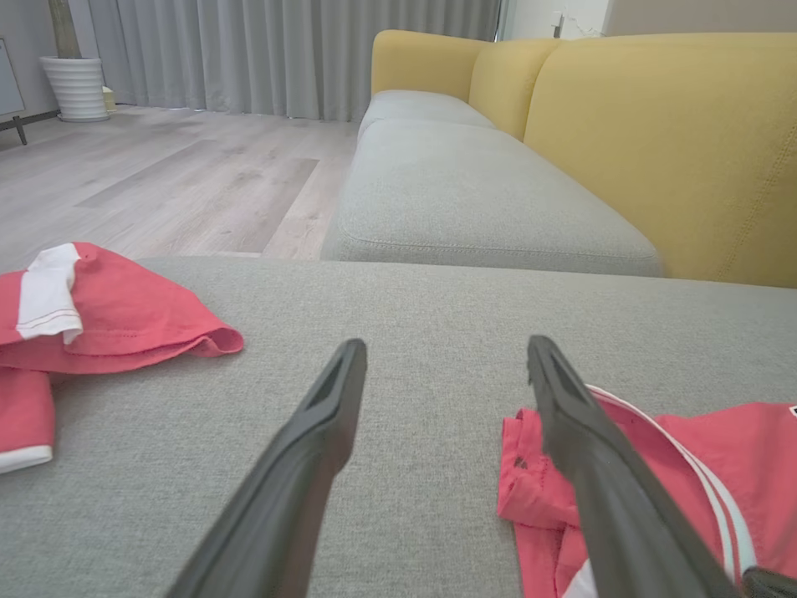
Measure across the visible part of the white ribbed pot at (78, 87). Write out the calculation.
Actual size ≈ 28.7 cm
Endpoints: (53, 91), (102, 84)
Size in the image = √((102 − 53)² + (91 − 84)²) = 49 px
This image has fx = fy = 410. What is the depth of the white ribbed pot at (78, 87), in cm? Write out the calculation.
Distance from the camera = focal length × actual size / size in the image = 410 × 28.7 / 49 = 240.1 cm
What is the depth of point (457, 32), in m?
3.195
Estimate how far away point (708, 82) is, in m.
0.662
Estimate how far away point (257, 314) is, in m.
0.330
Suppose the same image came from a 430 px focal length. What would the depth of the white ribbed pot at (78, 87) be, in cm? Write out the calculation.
Distance from the camera = focal length × actual size / size in the image = 430 × 28.7 / 49 = 251.9 cm
